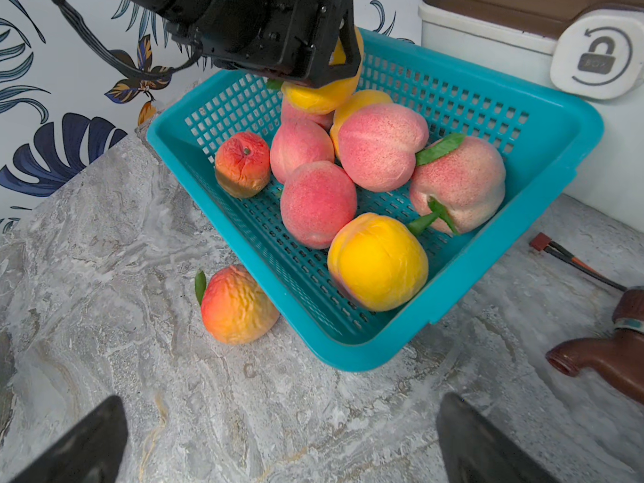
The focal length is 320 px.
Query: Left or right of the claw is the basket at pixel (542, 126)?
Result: right
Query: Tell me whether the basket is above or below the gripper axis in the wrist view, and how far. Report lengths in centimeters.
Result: 4.7 up
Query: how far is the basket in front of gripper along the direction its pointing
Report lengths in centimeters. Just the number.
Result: 19.9
